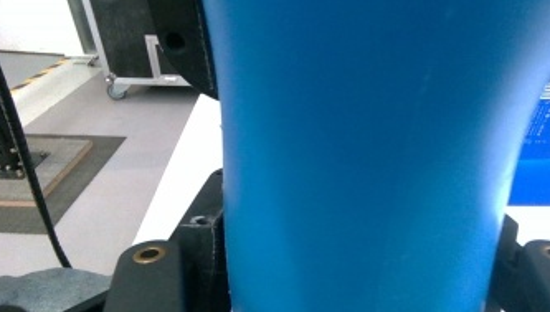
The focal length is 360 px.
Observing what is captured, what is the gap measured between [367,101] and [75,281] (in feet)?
1.152

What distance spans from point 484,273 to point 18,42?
10.029 feet

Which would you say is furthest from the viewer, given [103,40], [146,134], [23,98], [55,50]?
[55,50]

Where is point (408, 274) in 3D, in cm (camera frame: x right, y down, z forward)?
(2.1, 1.9, 5.5)

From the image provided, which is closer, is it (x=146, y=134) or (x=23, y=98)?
(x=146, y=134)

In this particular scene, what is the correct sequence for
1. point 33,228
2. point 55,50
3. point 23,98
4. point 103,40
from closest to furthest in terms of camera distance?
point 33,228 → point 103,40 → point 23,98 → point 55,50

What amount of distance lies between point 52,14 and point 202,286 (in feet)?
9.193

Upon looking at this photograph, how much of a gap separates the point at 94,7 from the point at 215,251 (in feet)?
6.254

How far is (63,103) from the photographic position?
190.3 centimetres

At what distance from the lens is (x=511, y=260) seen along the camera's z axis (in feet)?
0.241

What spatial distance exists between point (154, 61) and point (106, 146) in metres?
0.487

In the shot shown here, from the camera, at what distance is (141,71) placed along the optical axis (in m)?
1.811

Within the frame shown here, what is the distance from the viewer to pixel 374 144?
1.85 inches

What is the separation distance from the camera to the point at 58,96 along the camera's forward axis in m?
1.958

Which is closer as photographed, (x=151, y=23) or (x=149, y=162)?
(x=149, y=162)

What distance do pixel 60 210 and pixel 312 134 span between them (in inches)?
53.62

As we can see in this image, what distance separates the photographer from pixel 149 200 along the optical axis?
4.054 feet

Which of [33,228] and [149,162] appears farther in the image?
[149,162]

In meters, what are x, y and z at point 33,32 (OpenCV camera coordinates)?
(-1.545, -0.795, 2.424)

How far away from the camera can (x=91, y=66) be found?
7.715 feet

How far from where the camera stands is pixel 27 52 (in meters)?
2.509

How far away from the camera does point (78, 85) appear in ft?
6.855

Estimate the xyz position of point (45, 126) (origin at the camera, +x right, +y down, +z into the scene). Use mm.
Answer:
(-1037, -133, 1690)
